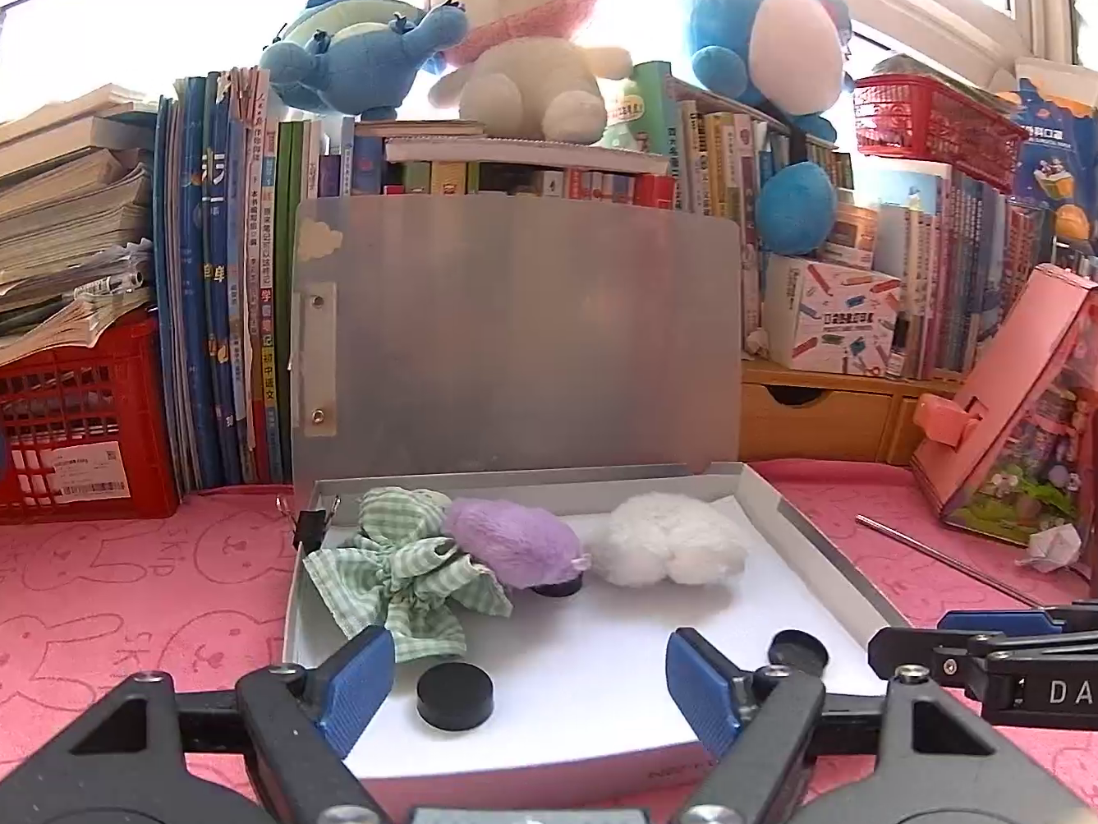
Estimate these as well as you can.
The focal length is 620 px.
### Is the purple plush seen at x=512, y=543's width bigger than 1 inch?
Yep

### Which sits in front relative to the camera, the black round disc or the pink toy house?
black round disc

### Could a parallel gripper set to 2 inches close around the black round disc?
Yep

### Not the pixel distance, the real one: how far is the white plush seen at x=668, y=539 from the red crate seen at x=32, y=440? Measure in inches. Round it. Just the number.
17

